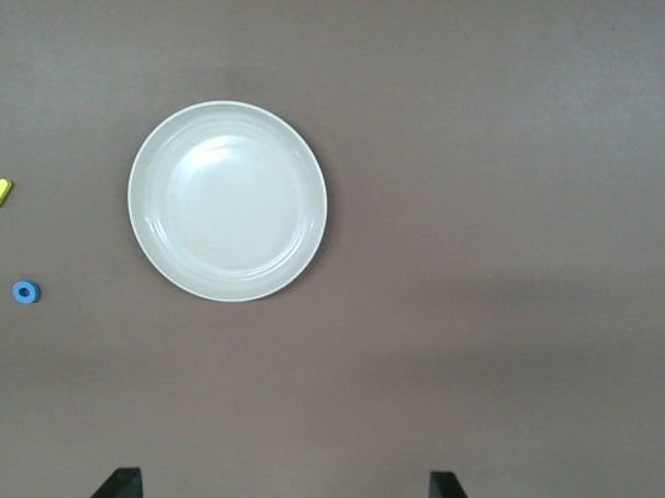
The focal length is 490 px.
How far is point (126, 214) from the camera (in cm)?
51.6
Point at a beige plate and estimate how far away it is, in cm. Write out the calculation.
Location: (227, 202)
Edge pixels: (126, 201), (327, 201)
Apparent size = 327 − 126 = 201 px
True size ≈ 20.0 cm
Depth = focal length × true size ÷ apparent size = 490 × 20.0 ÷ 201 = 48.8 cm
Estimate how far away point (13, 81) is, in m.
0.48
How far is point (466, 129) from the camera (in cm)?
49.6
